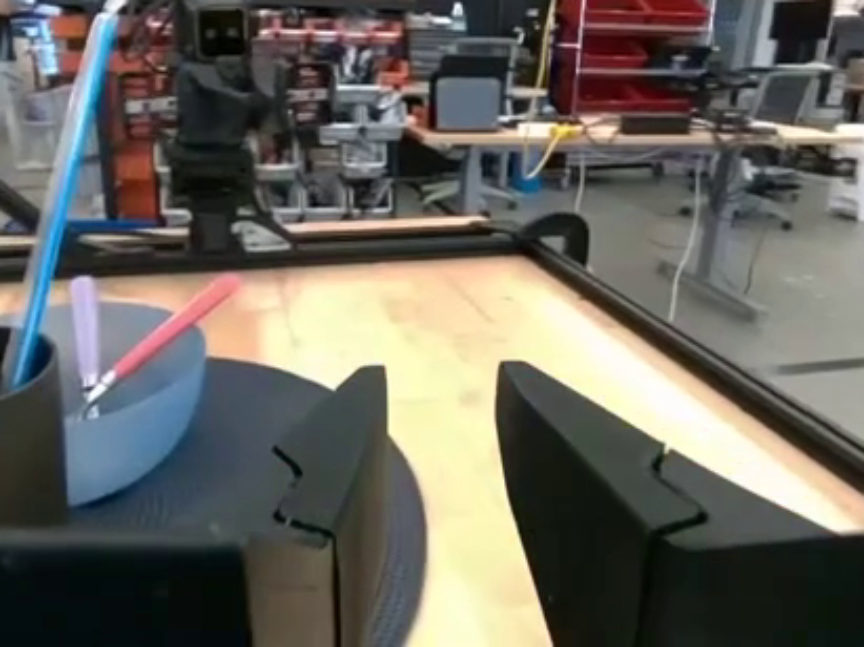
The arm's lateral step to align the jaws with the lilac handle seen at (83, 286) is 21 cm to the left.
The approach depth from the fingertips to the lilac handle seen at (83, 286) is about 33 cm.
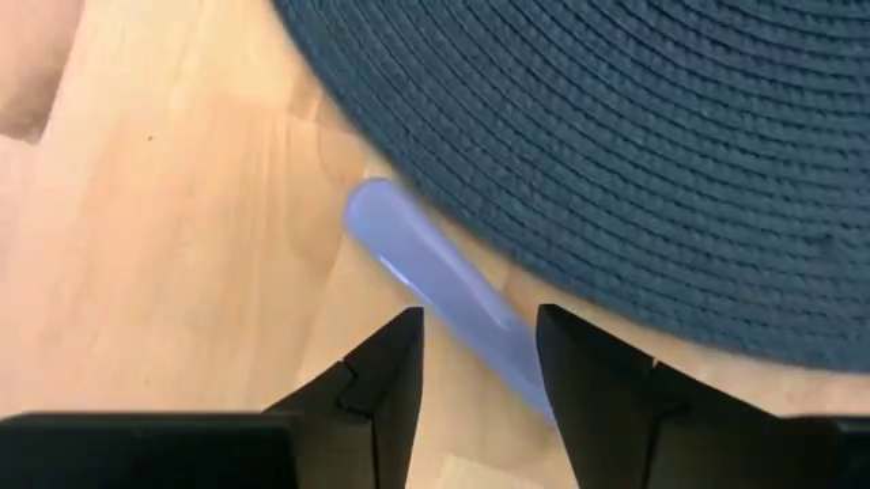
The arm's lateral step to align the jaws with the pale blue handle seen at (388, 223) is 2 cm to the left.
